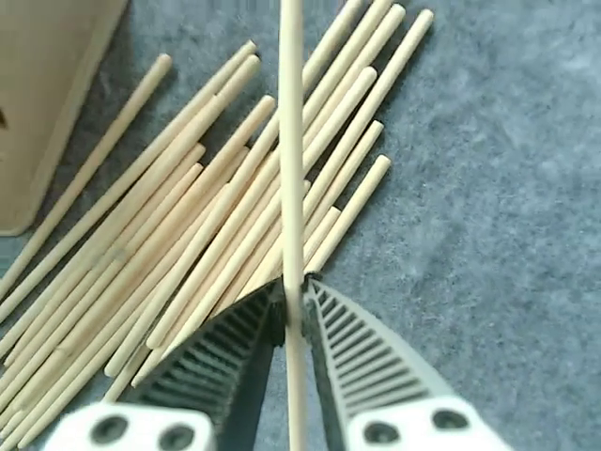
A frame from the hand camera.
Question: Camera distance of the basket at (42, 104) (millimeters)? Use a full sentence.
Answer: The basket at (42, 104) appears at a camera distance of 181mm.

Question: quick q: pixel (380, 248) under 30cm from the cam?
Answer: Yes

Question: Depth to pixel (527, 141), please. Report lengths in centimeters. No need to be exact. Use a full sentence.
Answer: From the viewpoint of this photo, pixel (527, 141) is 16cm away.

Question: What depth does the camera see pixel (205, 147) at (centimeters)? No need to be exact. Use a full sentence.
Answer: Measured from the camera, pixel (205, 147) is 18cm away.

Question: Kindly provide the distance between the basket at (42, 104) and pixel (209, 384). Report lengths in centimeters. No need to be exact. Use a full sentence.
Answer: A straight line from the basket at (42, 104) to pixel (209, 384) would be 15cm long.

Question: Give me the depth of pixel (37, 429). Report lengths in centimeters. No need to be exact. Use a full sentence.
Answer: Along the camera's viewing axis, pixel (37, 429) is 20cm out.

